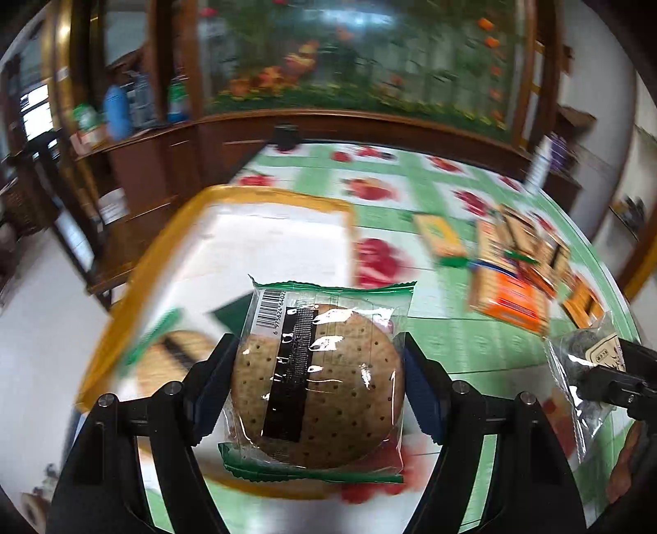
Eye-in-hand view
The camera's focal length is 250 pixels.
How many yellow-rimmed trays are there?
Just one

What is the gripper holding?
A round biscuit in a clear and green wrapper

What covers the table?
The table is covered with a green and white tablecloth printed with red fruit.

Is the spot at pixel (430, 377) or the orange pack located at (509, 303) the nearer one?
the spot at pixel (430, 377)

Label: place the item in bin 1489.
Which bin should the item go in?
The item should go in bin 1489.

